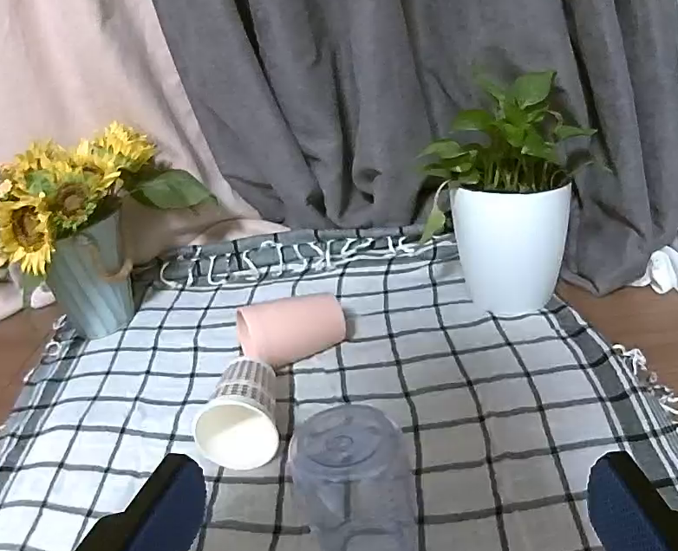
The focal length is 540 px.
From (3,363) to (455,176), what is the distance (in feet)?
2.247

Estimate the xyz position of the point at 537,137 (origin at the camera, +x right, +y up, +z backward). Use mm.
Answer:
(199, 144, -506)

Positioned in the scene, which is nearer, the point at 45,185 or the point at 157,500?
the point at 157,500

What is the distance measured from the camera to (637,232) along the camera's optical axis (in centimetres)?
57.4

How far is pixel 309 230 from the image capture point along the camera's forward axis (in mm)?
791

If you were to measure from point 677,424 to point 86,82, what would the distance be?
2.742 ft

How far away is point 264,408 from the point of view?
1.418ft

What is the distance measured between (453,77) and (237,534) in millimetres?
597

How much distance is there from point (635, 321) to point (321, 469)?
1.469 feet

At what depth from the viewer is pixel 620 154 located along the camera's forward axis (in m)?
0.537

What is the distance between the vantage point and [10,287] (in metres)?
0.850

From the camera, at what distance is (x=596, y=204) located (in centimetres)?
61.3

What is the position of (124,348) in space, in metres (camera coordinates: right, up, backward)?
(-0.285, -0.092, -0.661)

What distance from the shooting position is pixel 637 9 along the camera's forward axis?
1.540 feet

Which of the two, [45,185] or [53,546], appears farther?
[45,185]

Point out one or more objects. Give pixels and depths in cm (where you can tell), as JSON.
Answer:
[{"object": "white pot", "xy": [509, 252], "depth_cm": 56.2}, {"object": "paper cup", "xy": [241, 425], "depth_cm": 42.9}, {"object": "clear plastic tumbler", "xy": [358, 503]}, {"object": "ribbed blue-green pot", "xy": [89, 291], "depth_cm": 66.4}, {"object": "pink cup", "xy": [293, 330], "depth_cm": 55.6}]

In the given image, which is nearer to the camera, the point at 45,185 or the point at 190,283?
the point at 45,185

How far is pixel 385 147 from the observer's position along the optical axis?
2.215 ft
